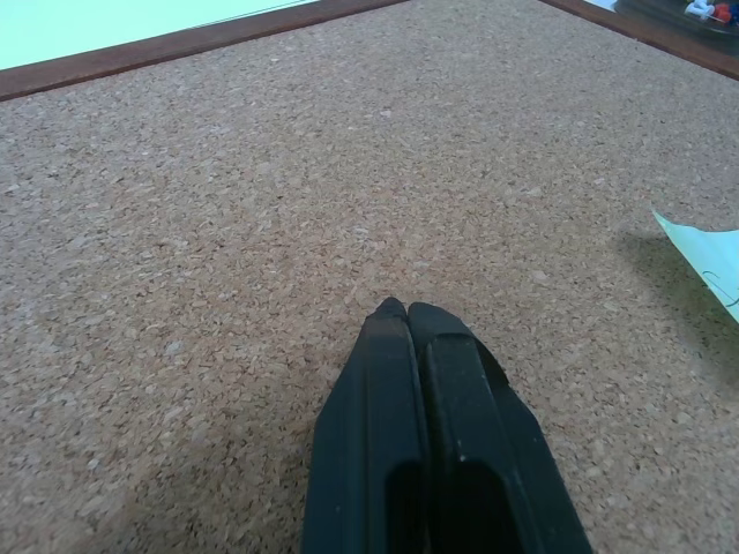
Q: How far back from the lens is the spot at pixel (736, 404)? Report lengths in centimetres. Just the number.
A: 10.1
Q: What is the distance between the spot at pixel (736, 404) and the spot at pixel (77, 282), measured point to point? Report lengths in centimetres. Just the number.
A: 15.4
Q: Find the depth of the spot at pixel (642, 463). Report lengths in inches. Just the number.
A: 3.6
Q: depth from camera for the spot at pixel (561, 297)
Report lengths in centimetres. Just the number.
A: 11.7
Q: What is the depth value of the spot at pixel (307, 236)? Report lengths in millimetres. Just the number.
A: 123
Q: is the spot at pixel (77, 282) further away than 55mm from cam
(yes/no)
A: Yes
